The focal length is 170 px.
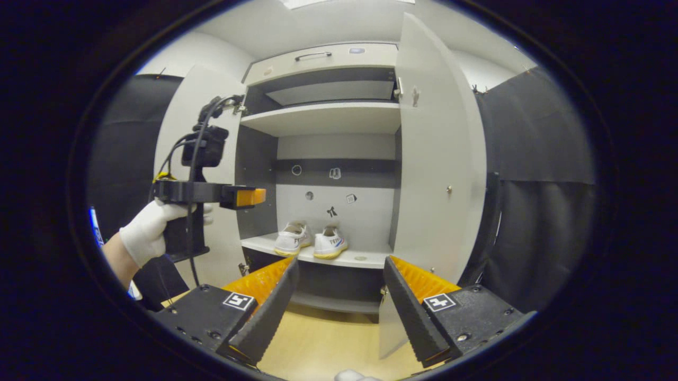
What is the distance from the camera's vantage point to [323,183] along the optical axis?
665 mm

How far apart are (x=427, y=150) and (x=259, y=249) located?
1.669 feet

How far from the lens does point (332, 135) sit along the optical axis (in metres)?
0.64

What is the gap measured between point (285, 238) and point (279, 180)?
1.217 feet

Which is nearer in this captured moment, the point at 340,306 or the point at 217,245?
the point at 217,245

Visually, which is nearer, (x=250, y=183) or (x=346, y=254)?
(x=346, y=254)

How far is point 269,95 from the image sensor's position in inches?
20.85

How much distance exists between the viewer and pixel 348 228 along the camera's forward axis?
2.173ft

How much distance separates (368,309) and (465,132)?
55.2 centimetres

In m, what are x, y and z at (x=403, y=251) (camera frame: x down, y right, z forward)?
(0.126, 0.124, 0.296)

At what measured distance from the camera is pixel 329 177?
0.66 metres

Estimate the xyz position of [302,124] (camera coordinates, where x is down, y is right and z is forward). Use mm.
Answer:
(-271, -126, 518)

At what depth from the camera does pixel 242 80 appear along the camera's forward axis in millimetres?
397

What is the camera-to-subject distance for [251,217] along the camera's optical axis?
0.54m

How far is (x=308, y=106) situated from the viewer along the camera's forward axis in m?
0.39

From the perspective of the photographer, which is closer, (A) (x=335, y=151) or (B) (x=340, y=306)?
(B) (x=340, y=306)

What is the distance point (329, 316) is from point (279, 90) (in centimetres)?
98.7
